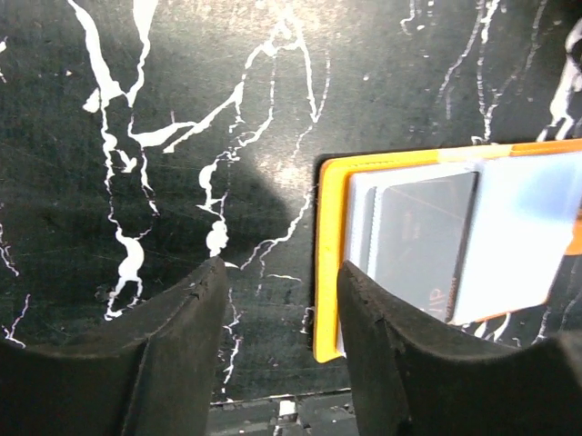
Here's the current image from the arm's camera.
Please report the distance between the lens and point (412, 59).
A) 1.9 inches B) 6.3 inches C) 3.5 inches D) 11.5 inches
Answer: B) 6.3 inches
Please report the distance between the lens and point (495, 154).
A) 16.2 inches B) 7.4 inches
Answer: B) 7.4 inches
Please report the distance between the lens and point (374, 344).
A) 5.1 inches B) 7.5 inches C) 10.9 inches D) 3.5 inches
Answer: D) 3.5 inches
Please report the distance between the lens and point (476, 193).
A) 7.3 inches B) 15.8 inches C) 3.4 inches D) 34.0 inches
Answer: A) 7.3 inches
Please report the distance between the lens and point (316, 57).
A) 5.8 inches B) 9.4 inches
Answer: A) 5.8 inches
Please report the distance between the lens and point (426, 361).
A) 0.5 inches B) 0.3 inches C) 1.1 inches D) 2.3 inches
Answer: D) 2.3 inches
